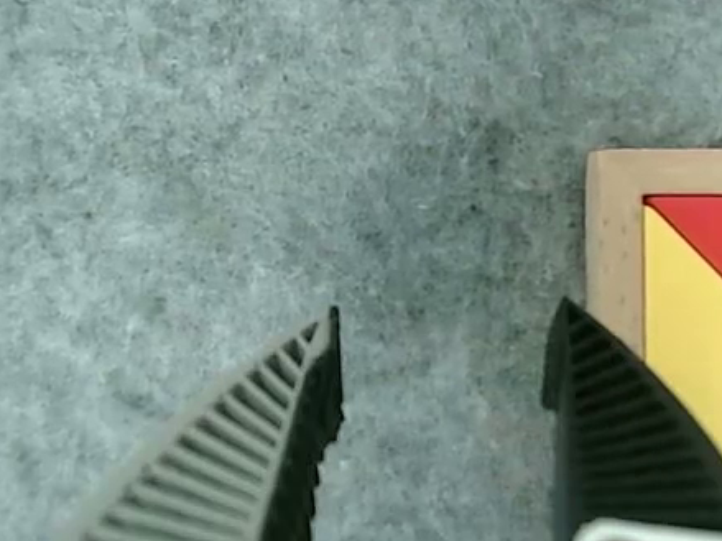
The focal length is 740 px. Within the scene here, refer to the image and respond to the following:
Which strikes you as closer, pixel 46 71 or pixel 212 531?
pixel 212 531

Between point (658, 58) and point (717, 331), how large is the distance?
63mm

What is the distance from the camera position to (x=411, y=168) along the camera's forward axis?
166 millimetres

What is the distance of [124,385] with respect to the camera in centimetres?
17.1

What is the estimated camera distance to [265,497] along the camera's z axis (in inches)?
3.45

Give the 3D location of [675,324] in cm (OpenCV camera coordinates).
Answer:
(7.0, 1.2, 16.2)

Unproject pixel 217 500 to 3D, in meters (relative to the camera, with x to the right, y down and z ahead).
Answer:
(-0.016, 0.026, 0.088)

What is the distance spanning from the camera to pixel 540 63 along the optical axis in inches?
6.44

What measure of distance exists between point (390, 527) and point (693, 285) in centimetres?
8.7

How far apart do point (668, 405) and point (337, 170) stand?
92mm

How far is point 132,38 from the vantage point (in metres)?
0.17

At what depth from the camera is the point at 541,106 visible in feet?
0.54

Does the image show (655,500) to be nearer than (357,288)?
Yes

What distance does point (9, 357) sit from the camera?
0.565ft

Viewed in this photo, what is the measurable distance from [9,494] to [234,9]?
11.8 cm

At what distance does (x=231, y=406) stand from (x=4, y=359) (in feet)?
0.30

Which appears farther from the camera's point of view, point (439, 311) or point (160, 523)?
point (439, 311)

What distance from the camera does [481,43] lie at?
0.16 metres

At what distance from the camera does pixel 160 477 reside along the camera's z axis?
9.1 centimetres

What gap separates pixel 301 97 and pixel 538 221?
60 millimetres

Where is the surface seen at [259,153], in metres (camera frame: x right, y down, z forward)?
(-0.023, -0.026, 0.168)
